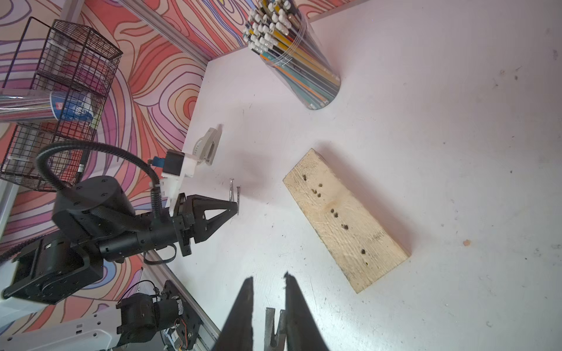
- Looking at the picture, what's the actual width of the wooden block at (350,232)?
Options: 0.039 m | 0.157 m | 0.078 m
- 0.078 m
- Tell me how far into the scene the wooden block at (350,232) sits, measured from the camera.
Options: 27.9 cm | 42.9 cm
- 27.9 cm
